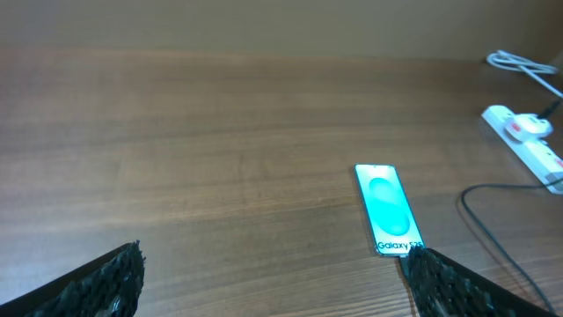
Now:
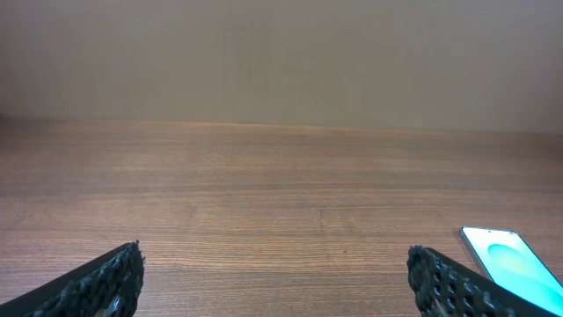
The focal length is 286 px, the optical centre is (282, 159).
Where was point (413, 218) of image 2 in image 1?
[318, 158]
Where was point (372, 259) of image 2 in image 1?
[280, 200]
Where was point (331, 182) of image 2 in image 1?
[251, 124]
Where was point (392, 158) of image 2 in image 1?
[311, 92]
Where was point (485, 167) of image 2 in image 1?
[388, 100]
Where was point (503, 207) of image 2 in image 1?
[392, 141]
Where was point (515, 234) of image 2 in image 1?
[393, 168]
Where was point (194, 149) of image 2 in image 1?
[107, 89]
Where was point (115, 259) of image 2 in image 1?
on the gripper
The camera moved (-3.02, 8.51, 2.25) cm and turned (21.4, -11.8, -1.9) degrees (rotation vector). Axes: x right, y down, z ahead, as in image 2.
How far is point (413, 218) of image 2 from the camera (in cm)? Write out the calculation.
Same point in image 1: (318, 158)
Lens distortion: small
Corrected for the turn = (318, 158) rotated by (-21.4, 11.8, 1.9) degrees = (384, 276)
Shift in y = 276 - 218 = 58 px
Pixels from centre = 276 - 159 = 117 px
Depth = (focal length * move down - pixels from centre * move ahead) / shift = (286 * 8.51 - 117 * 2.25) / 58 = (2433.86 - 263.25) / 58 = 2170.61 / 58 = 37.4 cm
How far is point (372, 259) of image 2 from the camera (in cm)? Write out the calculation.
Same point in image 1: (280, 200)
Lens distortion: small
Corrected for the turn = (280, 200) rotated by (-21.4, 11.8, 1.9) degrees = (341, 325)
Shift in y = 325 - 259 = 66 px
Pixels from centre = 325 - 159 = 166 px
Depth = (focal length * move down - pixels from centre * move ahead) / shift = (286 * 8.51 - 166 * 2.25) / 66 = (2433.86 - 373.5) / 66 = 2060.36 / 66 = 31.2 cm
